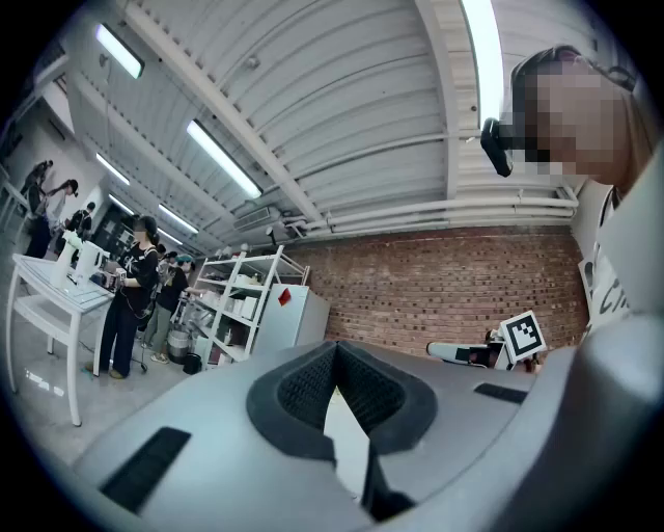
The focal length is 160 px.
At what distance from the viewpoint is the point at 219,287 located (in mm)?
2955

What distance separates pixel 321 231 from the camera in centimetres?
241.0

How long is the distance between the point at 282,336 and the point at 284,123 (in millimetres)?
2233

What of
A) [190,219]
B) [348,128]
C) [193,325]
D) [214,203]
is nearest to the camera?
[348,128]

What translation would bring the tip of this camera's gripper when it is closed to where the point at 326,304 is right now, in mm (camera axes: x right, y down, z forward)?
(-105, 453, 1738)

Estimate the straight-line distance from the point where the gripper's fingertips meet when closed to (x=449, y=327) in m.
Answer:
1.775

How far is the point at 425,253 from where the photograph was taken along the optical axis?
5.864 feet

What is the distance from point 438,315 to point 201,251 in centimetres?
757.9

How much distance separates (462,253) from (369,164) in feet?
5.016

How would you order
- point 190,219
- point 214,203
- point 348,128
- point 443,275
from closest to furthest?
point 348,128 < point 443,275 < point 214,203 < point 190,219

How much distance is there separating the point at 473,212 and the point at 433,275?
3.022ft

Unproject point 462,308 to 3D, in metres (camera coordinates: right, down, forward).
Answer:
(1.324, 0.469, 1.334)

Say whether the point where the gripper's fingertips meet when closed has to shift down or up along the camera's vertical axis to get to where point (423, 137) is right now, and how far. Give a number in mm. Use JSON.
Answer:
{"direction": "up", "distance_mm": 1309}

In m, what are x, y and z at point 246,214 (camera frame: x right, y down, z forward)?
(-1.869, -1.028, 3.012)

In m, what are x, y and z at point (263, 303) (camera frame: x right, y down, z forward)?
(-0.804, 0.463, 1.652)

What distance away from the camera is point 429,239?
184.6 cm

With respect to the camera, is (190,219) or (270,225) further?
(190,219)

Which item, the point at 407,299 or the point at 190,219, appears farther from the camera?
the point at 190,219

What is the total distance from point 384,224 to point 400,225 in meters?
0.219

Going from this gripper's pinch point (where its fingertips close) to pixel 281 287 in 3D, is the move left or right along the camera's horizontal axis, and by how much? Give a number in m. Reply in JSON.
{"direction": "left", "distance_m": 0.590}

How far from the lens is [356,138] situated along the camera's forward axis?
1429mm

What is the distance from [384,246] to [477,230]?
1274 millimetres

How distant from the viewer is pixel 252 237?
3.179m

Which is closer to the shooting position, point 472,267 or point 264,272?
point 472,267

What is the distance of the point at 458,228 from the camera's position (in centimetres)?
172.0

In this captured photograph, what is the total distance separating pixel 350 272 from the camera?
213.6cm

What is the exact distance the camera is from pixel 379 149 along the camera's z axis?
1.462 metres
